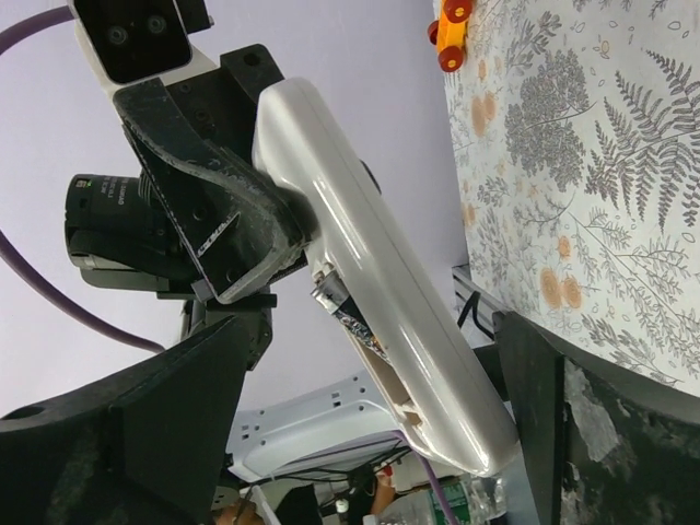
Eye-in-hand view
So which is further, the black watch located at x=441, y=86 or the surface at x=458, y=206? not in frame
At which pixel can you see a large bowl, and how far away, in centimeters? no large bowl visible
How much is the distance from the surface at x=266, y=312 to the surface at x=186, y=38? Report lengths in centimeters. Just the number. 17.4
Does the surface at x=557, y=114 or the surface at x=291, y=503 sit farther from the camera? surface at x=291, y=503
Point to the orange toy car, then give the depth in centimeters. x=450, y=31, 50.9 cm
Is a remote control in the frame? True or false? true
